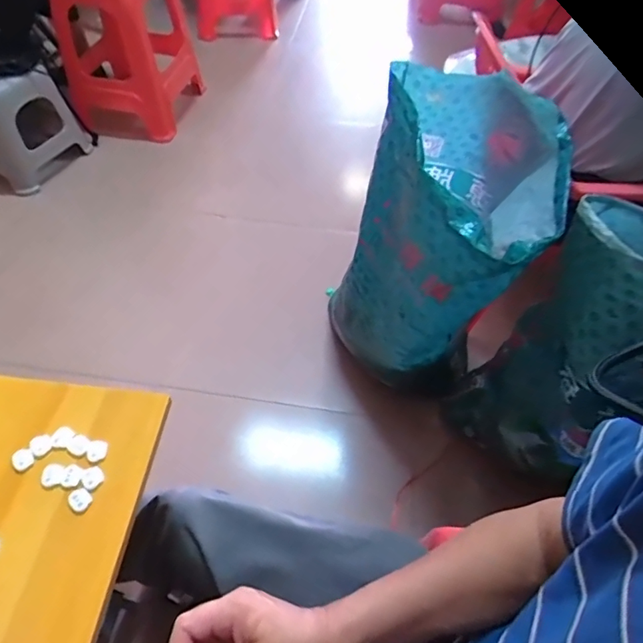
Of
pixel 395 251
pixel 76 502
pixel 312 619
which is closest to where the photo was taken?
pixel 312 619

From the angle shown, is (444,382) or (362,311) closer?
(362,311)

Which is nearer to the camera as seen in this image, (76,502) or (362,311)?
(76,502)

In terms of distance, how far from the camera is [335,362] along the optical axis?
113.3 cm

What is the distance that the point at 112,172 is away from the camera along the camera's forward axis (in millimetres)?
1686

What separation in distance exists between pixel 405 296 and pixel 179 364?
0.61m

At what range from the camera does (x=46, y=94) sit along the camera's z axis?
4.834ft

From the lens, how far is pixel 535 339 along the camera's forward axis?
0.85 meters

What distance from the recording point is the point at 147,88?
5.215 feet

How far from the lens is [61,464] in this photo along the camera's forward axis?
513 millimetres

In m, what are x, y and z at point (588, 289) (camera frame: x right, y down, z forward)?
(0.348, -0.042, 0.640)

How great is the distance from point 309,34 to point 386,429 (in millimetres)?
1809

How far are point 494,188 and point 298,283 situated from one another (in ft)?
1.85

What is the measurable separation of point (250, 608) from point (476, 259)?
0.48m

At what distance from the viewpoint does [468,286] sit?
0.70m

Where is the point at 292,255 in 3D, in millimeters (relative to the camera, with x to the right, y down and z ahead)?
(-77, -174, 1302)

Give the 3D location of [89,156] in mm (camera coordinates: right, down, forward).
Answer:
(-773, -549, 1634)

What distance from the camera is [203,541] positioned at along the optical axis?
572 mm

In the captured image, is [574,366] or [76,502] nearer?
[76,502]

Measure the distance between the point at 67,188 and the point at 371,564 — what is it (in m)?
1.60

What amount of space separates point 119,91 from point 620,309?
1629mm

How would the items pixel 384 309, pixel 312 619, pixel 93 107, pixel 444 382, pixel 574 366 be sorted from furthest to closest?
1. pixel 93 107
2. pixel 444 382
3. pixel 384 309
4. pixel 574 366
5. pixel 312 619

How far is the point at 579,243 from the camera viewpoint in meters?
0.67
